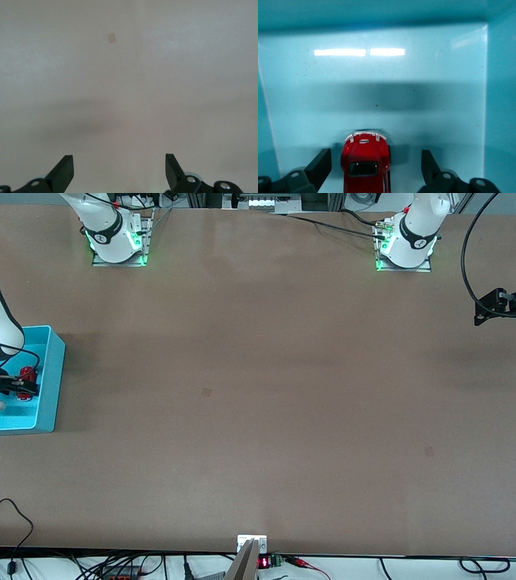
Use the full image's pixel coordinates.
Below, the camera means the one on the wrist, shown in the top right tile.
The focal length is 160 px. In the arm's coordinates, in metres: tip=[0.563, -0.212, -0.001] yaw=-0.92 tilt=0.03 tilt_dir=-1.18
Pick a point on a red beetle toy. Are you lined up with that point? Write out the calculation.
Red beetle toy: at (365, 163)
Where the gripper would land: (377, 153)
Error right in the picture ≈ -0.009 m
Error up in the picture ≈ 0.008 m, ignoring height (the point only appears below the landing spot because of the viewpoint)
Picture right, in the arm's axes = (cos(yaw), sin(yaw)) = (cos(-0.92), sin(-0.92)) = (0.606, -0.796)
Picture up, in the arm's axes = (-sin(yaw), cos(yaw)) = (0.796, 0.606)
Move = error right × picture right + error up × picture up = -0.009 × (0.606, -0.796) + 0.008 × (0.796, 0.606) = (0.001, 0.012) m
Goal = tip + move = (0.563, -0.212) + (0.001, 0.012) = (0.564, -0.200) m
Distance to move = √(0.001² + 0.012²) = 0.012 m
Lined up (within 0.02 m)? 0.012 < 0.02, so yes
